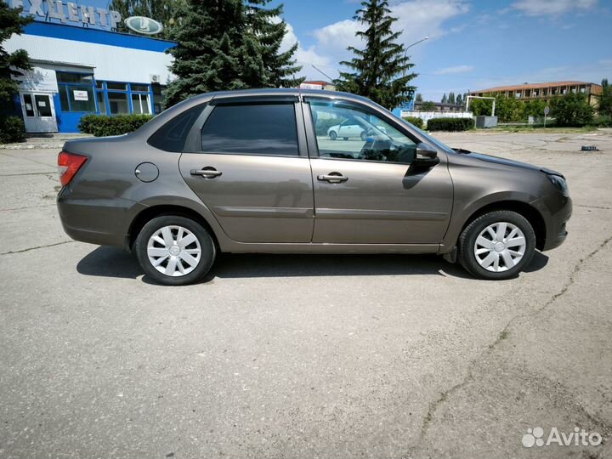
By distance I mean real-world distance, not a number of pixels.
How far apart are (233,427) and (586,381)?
2095 mm

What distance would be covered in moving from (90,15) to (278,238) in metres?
30.6

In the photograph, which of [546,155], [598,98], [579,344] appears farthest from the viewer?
[598,98]

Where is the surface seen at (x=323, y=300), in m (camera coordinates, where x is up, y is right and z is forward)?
(-0.62, 0.15, 3.52)

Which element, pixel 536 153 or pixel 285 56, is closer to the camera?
pixel 536 153

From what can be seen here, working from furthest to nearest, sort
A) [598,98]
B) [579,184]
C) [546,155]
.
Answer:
[598,98], [546,155], [579,184]

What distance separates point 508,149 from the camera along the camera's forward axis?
1966 centimetres

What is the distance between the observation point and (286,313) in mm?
3287

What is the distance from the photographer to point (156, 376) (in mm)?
2482

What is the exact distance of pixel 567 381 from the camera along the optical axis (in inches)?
95.3

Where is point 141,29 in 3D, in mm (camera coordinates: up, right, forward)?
(14604, -12000, 29391)

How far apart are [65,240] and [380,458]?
485 centimetres

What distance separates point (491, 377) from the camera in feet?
8.09

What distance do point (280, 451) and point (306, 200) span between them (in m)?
2.15

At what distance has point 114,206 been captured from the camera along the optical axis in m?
3.62

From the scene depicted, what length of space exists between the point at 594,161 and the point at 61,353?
1634 centimetres

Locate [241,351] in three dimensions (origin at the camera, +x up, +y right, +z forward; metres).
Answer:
(-0.83, -0.44, 2.75)

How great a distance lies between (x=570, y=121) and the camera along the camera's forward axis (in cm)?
5031

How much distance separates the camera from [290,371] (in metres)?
2.53

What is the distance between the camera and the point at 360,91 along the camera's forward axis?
117 feet

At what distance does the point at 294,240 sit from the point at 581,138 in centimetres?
3215

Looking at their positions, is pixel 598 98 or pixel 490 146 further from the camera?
pixel 598 98

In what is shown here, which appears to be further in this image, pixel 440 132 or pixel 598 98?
pixel 598 98
